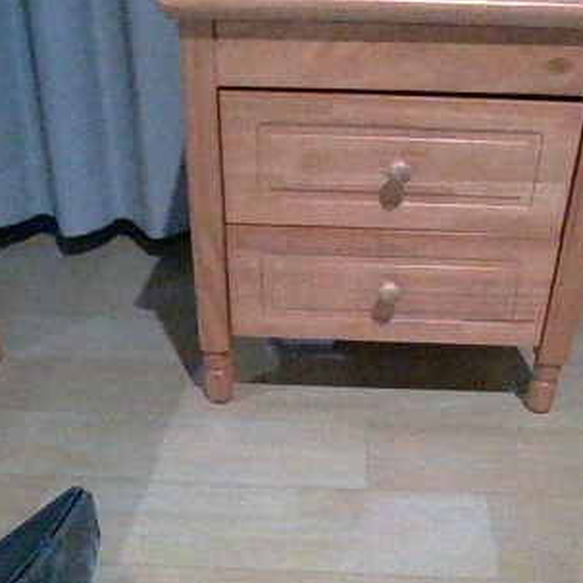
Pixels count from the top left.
Operator: For my lab report, what is the width of the drawer located at <308, 158>? (in centimeters)
Robot: ~13.1 cm
Operator: What's the as-the-crow-flies distance from the nightstand located at <406, 120> to the drawer located at <308, 158>? (in centimeters)
Robot: ~10.5 cm
Operator: Give me the longest visible dimension of the drawer located at <308, 158>. (in centimeters)
Robot: ~35.3 cm
